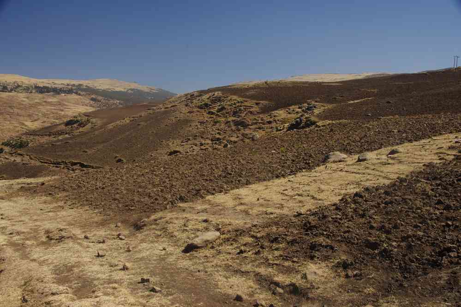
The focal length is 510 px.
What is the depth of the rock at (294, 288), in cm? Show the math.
Edges: (288, 288), (300, 288)
True size ≈ 12.2 cm
Size in the image = 300 - 288 = 12 px
Distance = focal length × true size / size in the image = 510 × 12.2 / 12 = 518.5 cm
